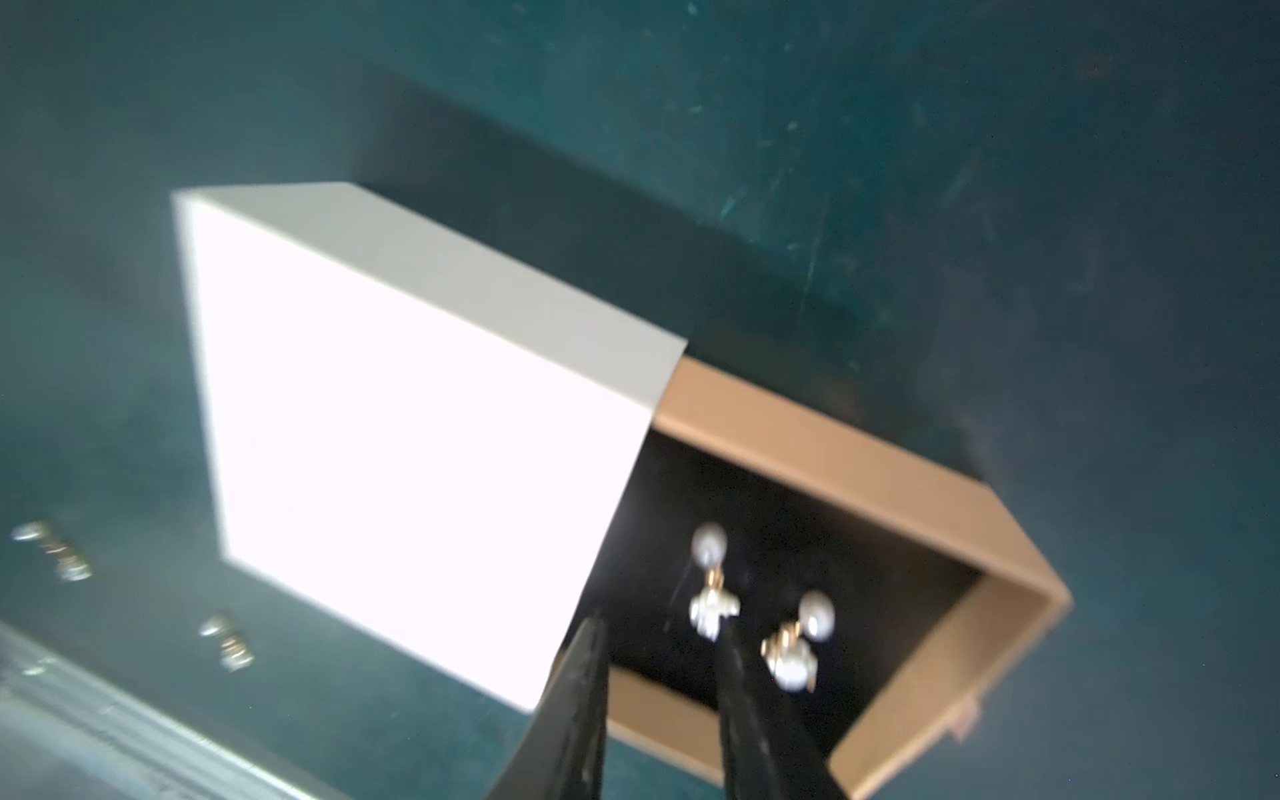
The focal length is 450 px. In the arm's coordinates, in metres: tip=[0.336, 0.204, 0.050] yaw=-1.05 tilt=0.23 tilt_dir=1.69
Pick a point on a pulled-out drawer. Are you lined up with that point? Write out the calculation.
Pulled-out drawer: pixel (831, 450)
Going straight down, the gripper lands at: (663, 579)
Gap right in the picture ≈ 0.035 m
Gap up in the picture ≈ 0.037 m
Picture right, in the arm's axes = (cos(yaw), sin(yaw)) = (cos(-1.05), sin(-1.05)) = (0.498, -0.867)
Picture up, in the arm's axes = (-sin(yaw), cos(yaw)) = (0.867, 0.498)
Move = gap right × picture right + gap up × picture up = 0.035 × (0.498, -0.867) + 0.037 × (0.867, 0.498) = (0.050, -0.012) m
New position = tip + move = (0.336, 0.204) + (0.050, -0.012) = (0.386, 0.192) m
Length of the move = √(0.050² + (-0.012)²) = 0.051 m
Lined up (within 0.02 m)? 0.051 ≥ 0.02, so no
